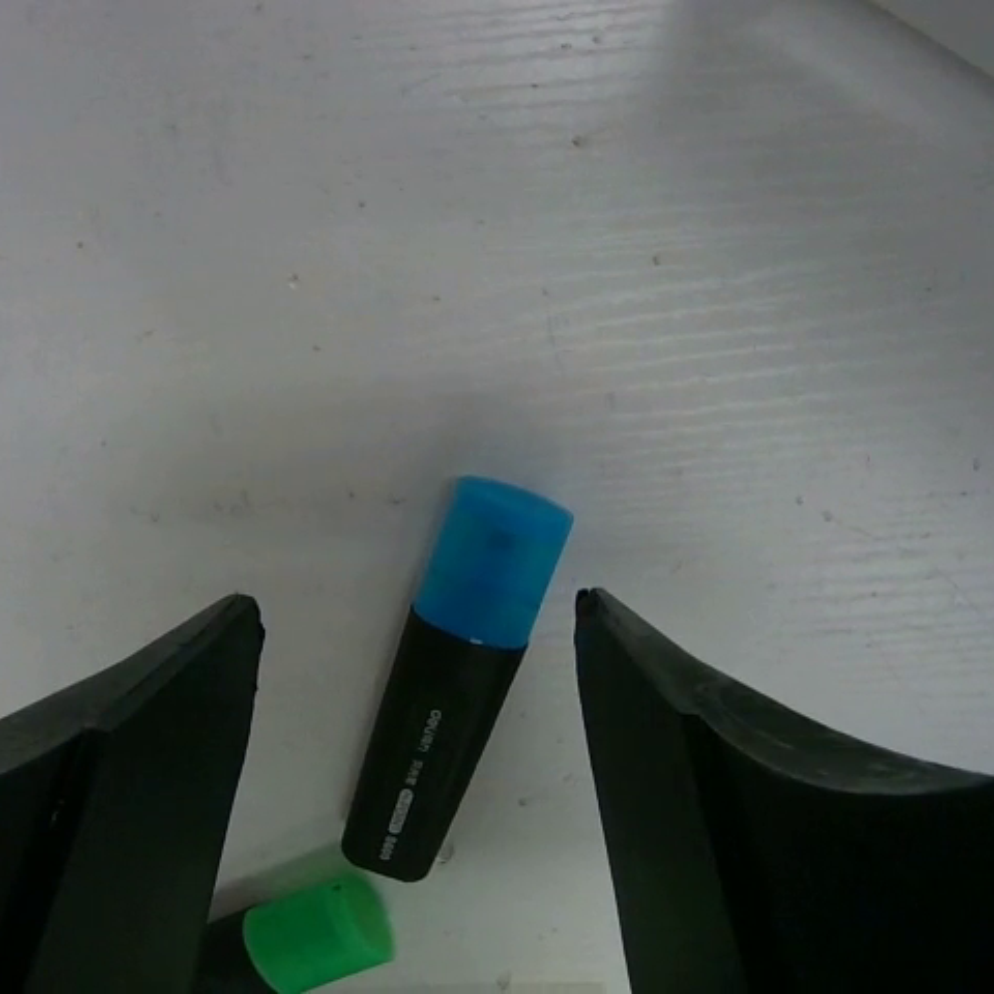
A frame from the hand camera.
<question>Does a 0.5 inches opening suffice to grasp the highlighter near 504,537 across its width?</question>
<answer>No.</answer>
<question>Tell me: the green cap or the highlighter near 504,537, which is nearer the camera?</question>
<answer>The highlighter.</answer>
<question>Distance between the highlighter near 504,537 and the green cap near 324,932 please</question>
<answer>4.5 inches.</answer>
